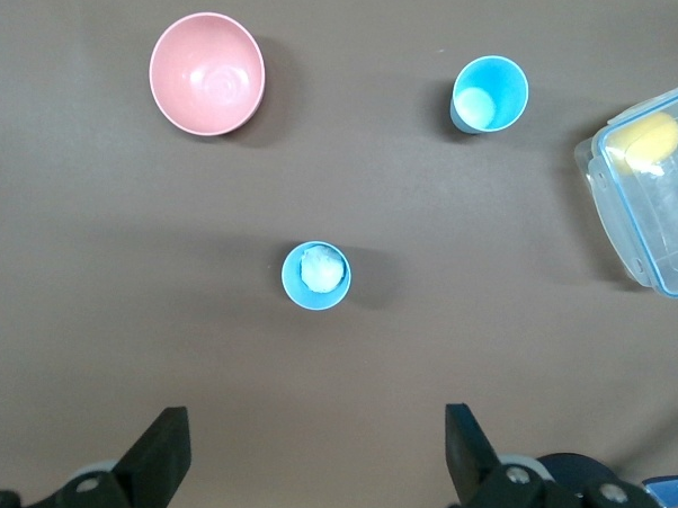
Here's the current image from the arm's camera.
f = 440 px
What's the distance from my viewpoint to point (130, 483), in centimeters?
11 cm.
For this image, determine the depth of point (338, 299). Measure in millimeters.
539 mm.
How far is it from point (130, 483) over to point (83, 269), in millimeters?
566 mm.
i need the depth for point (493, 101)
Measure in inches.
20 in.
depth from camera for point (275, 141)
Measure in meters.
0.55 m.
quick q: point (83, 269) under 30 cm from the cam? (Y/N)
N.
